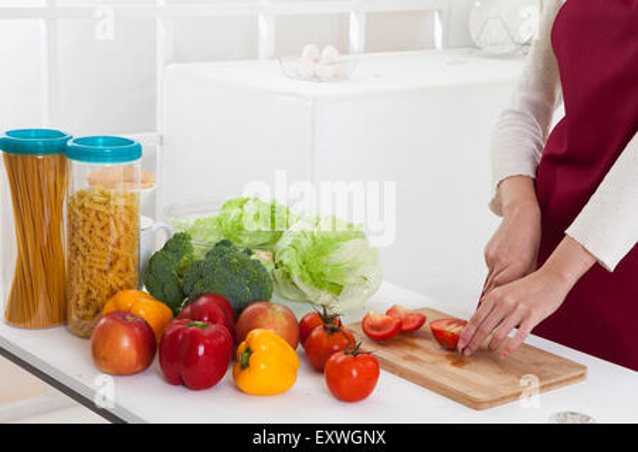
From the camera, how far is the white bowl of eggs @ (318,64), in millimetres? 3159 millimetres, roughly.
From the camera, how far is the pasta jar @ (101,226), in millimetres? 1932 millimetres, roughly.
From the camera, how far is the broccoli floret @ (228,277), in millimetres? 1984 millimetres, roughly.
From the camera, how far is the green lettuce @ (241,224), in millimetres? 2212 millimetres, roughly.
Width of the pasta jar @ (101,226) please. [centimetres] I'd estimate 9.5 centimetres.
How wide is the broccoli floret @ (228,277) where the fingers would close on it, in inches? Somewhere near 4.6 inches.
